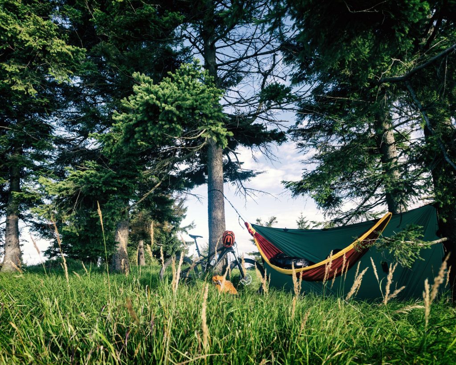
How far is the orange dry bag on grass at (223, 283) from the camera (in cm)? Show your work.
Endpoints: (212, 276), (237, 293)
Physical size ≈ 42.6 cm
Apparent size = √((237 - 212)² + (293 - 276)²) = 30 px
Focal length ≈ 220 px
Depth = focal length × physical size / apparent size = 220 × 42.6 / 30 = 312.4 cm
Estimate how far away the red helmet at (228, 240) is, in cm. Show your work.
Endpoints: (228, 230), (228, 248)
Physical size ≈ 30.6 cm
Apparent size = 248 - 230 = 18 px
Depth = focal length × physical size / apparent size = 220 × 30.6 / 18 = 374.0 cm
